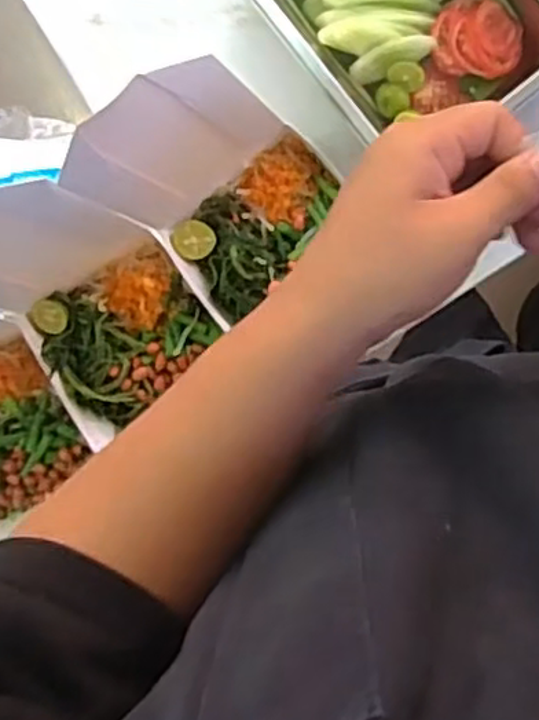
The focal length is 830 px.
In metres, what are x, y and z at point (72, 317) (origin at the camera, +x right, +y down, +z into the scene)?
(-0.144, -0.035, 0.630)

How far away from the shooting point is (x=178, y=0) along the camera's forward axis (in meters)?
0.621

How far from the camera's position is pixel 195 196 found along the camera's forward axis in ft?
1.961

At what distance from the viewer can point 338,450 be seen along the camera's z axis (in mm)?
364

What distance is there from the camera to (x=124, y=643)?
0.339 meters

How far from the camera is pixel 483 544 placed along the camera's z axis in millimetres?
301

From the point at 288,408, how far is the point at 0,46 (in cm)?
47.7

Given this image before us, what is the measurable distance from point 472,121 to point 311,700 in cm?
21.7

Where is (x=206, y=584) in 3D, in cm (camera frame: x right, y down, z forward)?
(-2.4, 8.7, 35.3)

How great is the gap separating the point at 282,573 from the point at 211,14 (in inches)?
18.23

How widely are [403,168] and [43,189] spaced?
256mm

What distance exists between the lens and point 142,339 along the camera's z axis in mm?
627

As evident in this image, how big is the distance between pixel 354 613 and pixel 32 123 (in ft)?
1.577

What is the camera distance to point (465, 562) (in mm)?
294

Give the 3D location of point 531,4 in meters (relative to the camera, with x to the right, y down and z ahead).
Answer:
(0.176, -0.238, 0.515)

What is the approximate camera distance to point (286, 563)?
1.029 ft

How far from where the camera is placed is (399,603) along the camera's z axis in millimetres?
260

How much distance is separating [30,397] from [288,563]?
397mm
